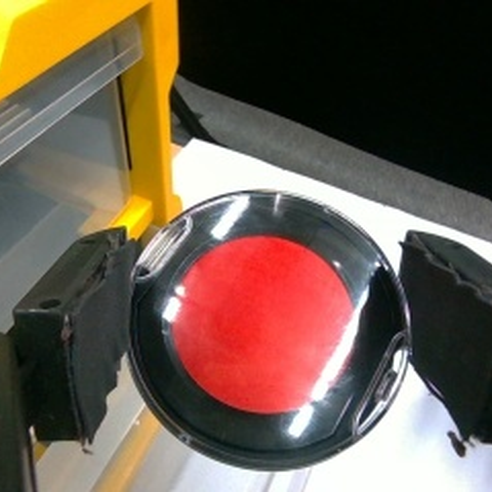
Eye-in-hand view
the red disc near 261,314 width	34 mm.
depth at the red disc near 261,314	86 mm.
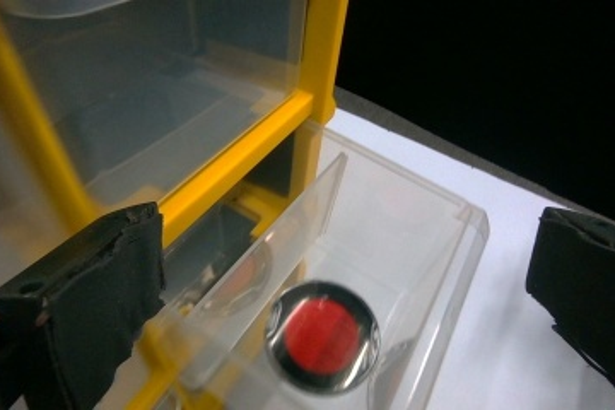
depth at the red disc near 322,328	198 mm.
